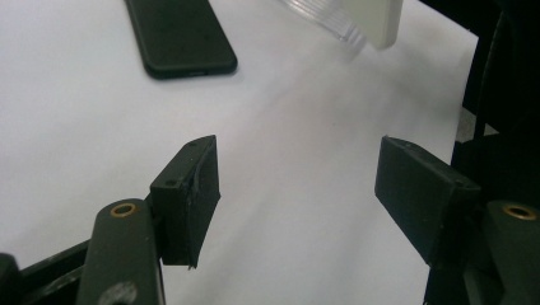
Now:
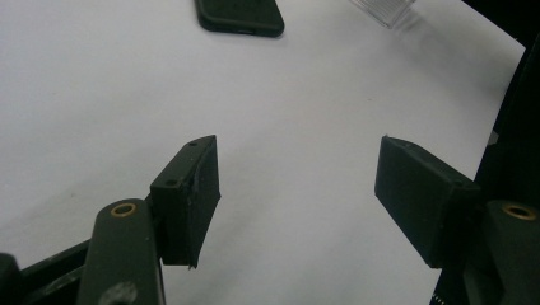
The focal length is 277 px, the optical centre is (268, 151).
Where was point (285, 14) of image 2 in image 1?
[238, 45]
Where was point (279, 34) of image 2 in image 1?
[233, 70]
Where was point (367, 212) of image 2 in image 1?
[342, 249]
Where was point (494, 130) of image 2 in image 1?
[458, 129]
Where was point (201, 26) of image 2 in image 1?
[150, 76]
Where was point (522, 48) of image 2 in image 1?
[475, 39]
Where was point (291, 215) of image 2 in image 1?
[265, 270]
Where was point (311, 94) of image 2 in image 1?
[273, 130]
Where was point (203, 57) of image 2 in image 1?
[155, 112]
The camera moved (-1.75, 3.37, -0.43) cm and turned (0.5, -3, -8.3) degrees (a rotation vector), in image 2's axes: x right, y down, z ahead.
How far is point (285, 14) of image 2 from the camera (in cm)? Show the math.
Match in image 1: (238, 45)
Lens distortion: small
Corrected for the turn = (238, 45) rotated by (-0.5, 3, 8.3) degrees = (268, 46)
Shift in y = 46 - 14 = 32 px
Pixels from centre = 46 - 151 = -105 px
Depth = (focal length · move down - pixels from centre · move ahead) / shift = (277 · 3.37 - (-105) · (-0.43)) / 32 = (933.49 - 45.15) / 32 = 888.34 / 32 = 27.8 cm
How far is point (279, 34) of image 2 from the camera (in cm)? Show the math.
Match in image 1: (233, 70)
Lens distortion: small
Corrected for the turn = (233, 70) rotated by (-0.5, 3, 8.3) degrees = (259, 70)
Shift in y = 70 - 34 = 36 px
Pixels from centre = 70 - 151 = -81 px
Depth = (focal length · move down - pixels from centre · move ahead) / shift = (277 · 3.37 - (-81) · (-0.43)) / 36 = (933.49 - 34.83) / 36 = 898.66 / 36 = 25.0 cm
